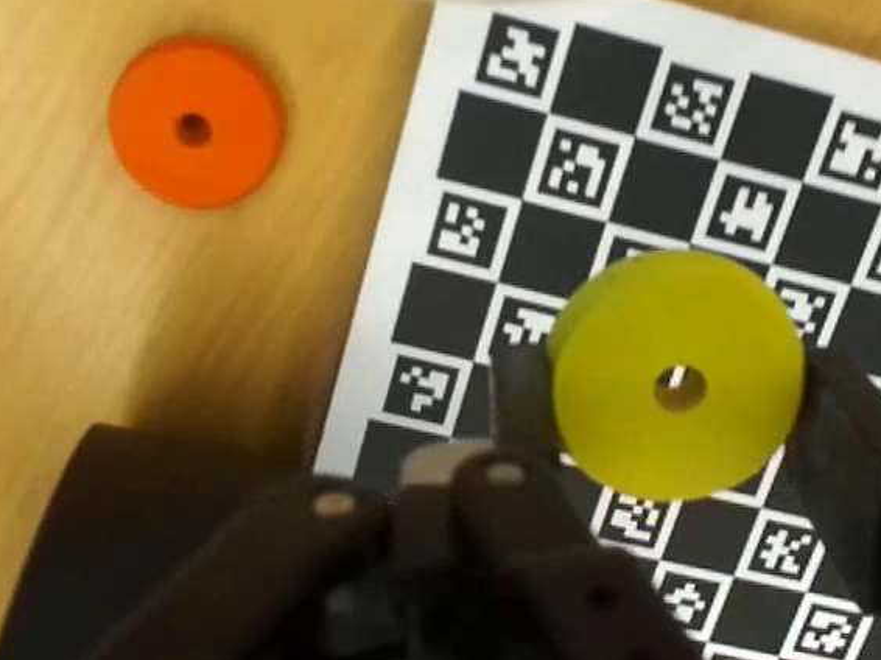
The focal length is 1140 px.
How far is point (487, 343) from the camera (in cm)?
26.4
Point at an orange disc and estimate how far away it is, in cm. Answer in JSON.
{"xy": [195, 106], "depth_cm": 24.2}
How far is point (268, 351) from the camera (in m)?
0.276
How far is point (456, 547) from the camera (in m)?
0.120
